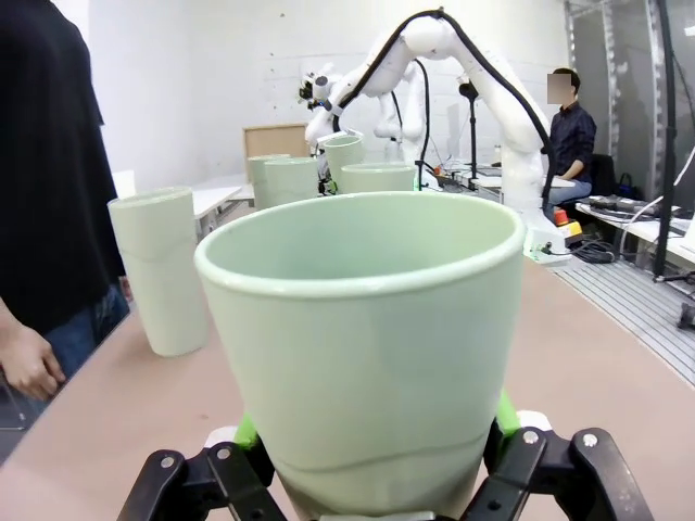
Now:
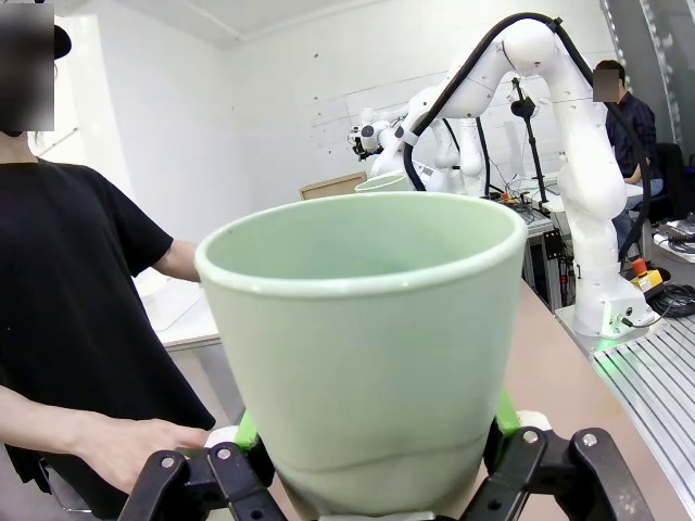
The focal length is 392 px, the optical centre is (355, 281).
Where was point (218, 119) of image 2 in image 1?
[175, 56]
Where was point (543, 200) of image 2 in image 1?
[473, 177]
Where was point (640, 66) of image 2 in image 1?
[590, 85]
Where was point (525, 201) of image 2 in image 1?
[455, 179]
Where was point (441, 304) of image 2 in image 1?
on the gripper
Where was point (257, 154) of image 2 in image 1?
[204, 98]
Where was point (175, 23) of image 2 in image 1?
out of view
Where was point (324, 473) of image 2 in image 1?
on the gripper
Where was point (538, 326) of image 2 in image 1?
hidden
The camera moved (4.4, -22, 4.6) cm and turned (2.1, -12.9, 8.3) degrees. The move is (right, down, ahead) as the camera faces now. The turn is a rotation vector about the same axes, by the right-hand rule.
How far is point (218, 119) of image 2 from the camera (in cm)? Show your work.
In image 1: (175, 56)
Lens distortion: too large to triangulate
Depth by eye ~ 292.1 cm
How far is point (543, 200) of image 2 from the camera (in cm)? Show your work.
In image 1: (473, 177)
Lens distortion: too large to triangulate
Depth by eye ~ 204.8 cm
